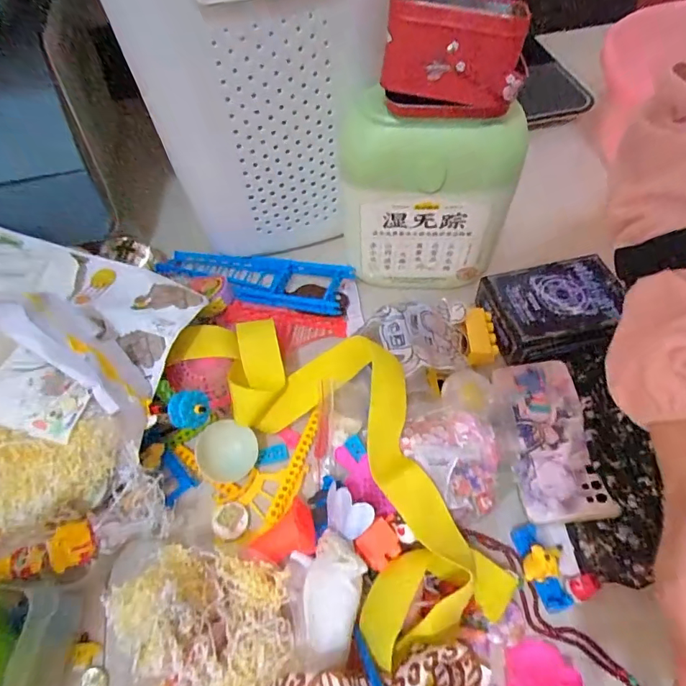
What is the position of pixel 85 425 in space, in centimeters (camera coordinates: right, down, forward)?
(-20.2, 6.5, 36.6)

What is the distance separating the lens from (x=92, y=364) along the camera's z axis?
378mm

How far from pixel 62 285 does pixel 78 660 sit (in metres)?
0.330

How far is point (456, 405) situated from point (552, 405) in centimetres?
9.0

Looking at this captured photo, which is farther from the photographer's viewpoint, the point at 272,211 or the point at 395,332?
the point at 272,211

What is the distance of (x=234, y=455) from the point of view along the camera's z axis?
0.459 m

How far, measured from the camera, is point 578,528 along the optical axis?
0.387 metres

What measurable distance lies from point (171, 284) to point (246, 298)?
0.092 metres

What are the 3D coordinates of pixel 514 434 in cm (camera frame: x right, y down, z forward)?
(16.1, 8.6, 43.9)

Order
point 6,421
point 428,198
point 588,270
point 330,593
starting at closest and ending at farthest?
point 330,593 → point 6,421 → point 428,198 → point 588,270

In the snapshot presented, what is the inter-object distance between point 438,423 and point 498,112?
27.3 centimetres

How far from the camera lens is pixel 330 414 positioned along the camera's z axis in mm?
459

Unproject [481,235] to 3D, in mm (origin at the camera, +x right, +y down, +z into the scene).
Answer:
(143, -111, 483)

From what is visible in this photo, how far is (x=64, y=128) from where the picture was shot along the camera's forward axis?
0.470 metres

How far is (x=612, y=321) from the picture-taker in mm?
474

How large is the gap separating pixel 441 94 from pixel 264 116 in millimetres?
171

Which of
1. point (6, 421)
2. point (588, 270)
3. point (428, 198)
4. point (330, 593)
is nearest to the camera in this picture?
point (330, 593)

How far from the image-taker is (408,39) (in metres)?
0.347

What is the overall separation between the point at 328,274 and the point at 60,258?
285 millimetres

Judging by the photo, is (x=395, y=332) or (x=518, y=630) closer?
(x=518, y=630)

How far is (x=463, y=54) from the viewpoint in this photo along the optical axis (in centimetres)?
35.0

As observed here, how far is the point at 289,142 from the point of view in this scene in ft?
1.560
